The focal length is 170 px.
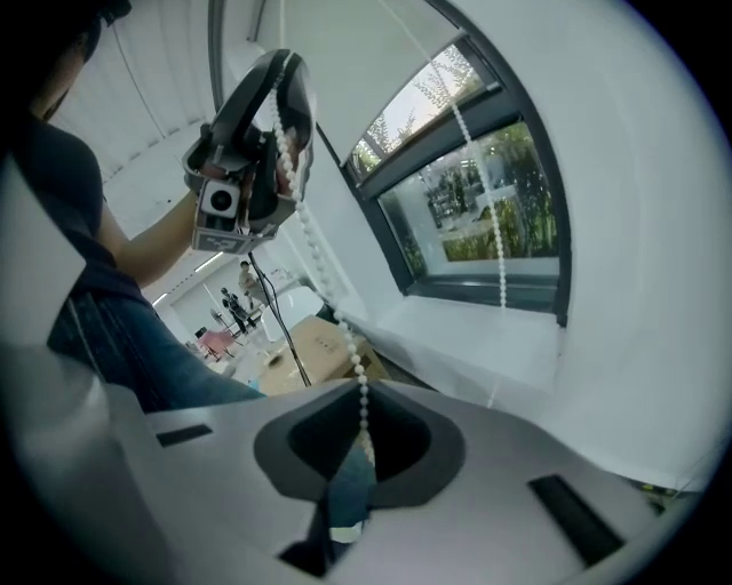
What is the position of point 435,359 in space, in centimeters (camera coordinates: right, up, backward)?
(25.9, -25.0, -61.6)

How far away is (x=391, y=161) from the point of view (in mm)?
562

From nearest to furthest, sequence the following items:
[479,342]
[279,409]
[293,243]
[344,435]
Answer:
1. [279,409]
2. [344,435]
3. [479,342]
4. [293,243]

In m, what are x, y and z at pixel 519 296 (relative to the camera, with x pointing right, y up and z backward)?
(0.556, -0.007, -0.511)

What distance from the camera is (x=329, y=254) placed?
794 millimetres

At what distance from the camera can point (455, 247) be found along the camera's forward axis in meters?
0.800

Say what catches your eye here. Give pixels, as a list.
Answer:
- chain [344, 331]

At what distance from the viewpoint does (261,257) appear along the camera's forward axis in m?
4.654

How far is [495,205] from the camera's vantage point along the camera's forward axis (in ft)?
1.754

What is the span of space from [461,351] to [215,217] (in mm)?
651

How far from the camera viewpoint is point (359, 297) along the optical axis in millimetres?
851

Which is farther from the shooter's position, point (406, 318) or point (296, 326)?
point (296, 326)

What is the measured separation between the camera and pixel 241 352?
3.206m

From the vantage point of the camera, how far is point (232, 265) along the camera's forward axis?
188.31 inches

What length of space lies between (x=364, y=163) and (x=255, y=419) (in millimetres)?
1015

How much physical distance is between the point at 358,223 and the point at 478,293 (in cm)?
63.7

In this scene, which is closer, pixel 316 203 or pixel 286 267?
pixel 316 203

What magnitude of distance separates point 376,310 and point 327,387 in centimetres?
81.8
